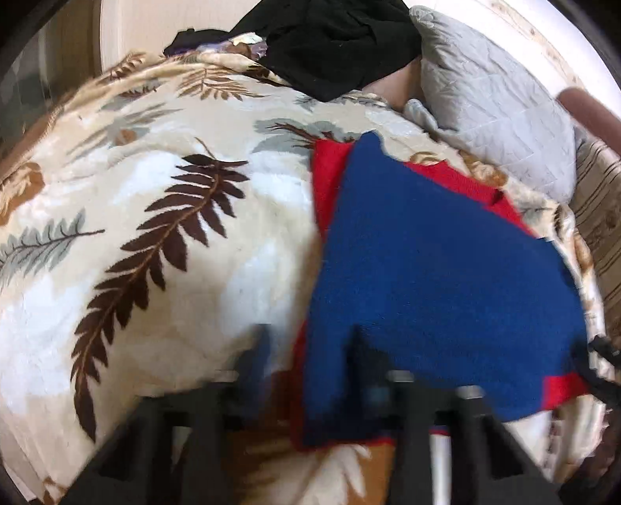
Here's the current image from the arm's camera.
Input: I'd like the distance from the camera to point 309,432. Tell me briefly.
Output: 7.2 cm from the camera.
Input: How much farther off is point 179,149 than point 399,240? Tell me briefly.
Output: 3.3 cm farther.
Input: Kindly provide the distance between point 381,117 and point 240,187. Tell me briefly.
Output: ~29.8 cm
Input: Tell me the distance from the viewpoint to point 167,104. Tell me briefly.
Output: 23.9 cm or so.
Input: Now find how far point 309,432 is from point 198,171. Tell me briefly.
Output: Somewhere around 18.0 cm.
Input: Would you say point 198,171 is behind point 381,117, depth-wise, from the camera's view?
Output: no
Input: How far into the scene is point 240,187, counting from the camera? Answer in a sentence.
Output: It's 17.0 cm away.
